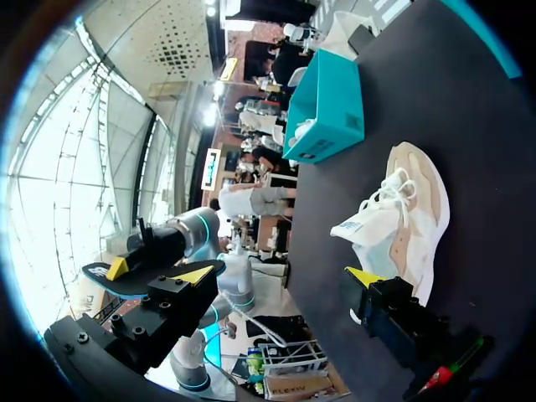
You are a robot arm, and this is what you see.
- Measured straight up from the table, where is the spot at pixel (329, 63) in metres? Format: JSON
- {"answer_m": 0.11}
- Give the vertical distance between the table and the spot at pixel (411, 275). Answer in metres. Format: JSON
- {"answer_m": 0.08}
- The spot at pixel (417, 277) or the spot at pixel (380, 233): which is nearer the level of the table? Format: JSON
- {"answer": "spot at pixel (417, 277)"}
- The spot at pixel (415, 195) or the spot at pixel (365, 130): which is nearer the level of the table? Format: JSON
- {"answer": "spot at pixel (365, 130)"}
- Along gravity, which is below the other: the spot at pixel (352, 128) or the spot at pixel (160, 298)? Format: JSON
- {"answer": "spot at pixel (352, 128)"}
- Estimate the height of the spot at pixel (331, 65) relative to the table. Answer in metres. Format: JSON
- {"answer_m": 0.10}
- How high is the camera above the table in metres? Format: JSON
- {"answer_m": 0.27}
